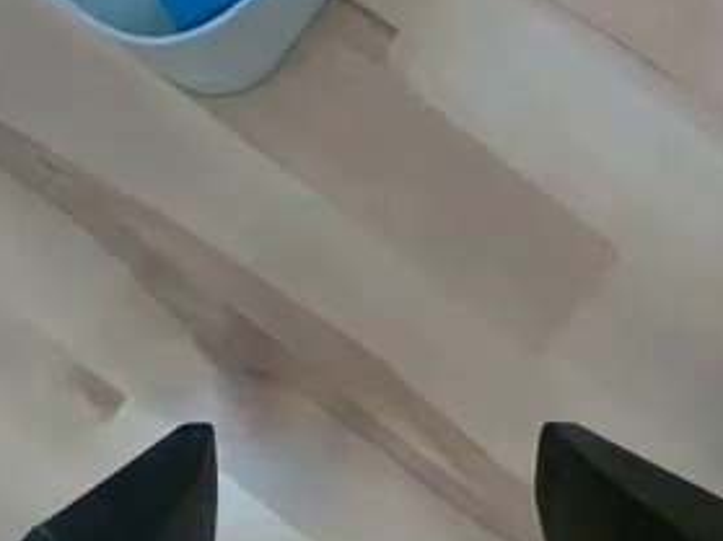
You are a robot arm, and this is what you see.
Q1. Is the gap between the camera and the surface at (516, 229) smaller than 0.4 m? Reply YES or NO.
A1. YES

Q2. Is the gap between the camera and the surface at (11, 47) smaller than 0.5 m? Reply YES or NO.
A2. YES

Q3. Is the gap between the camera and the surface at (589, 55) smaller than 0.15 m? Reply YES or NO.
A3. NO

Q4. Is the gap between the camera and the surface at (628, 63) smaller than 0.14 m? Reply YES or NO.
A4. NO

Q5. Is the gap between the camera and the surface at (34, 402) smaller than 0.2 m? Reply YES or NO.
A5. NO

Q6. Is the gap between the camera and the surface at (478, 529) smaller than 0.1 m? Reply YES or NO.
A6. NO

